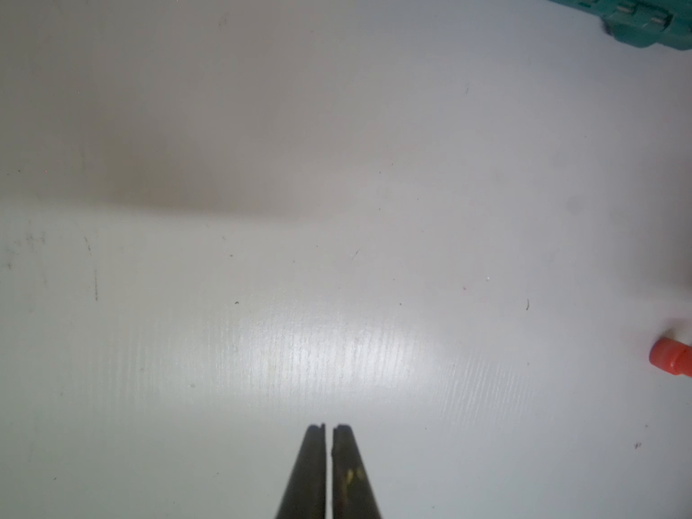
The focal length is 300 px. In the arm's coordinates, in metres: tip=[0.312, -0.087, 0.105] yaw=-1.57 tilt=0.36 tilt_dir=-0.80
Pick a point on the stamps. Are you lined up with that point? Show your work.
Stamps: at (686, 363)
Spot straight below the gripper: (289, 324)
Error right in the image ≈ 0.334 m
Error up in the image ≈ -0.059 m
Image right, in the arm's axes = (cos(yaw), sin(yaw)) = (cos(-1.57), sin(-1.57)) = (0.001, -1.000)
Image up, in the arm's axes = (-sin(yaw), cos(yaw)) = (1.000, 0.001)
Move = error right · image right + error up · image up = 0.334 · (0.001, -1.000) + (-0.059) · (1.000, 0.001) = (-0.059, -0.334) m
Target = tip + move = (0.312, -0.087) + (-0.059, -0.334) = (0.253, -0.421) m
Distance to move = √((-0.059)² + (-0.334)²) = 0.339 m
Lined up (within 0.02 m)? 0.339 ≥ 0.02, so no
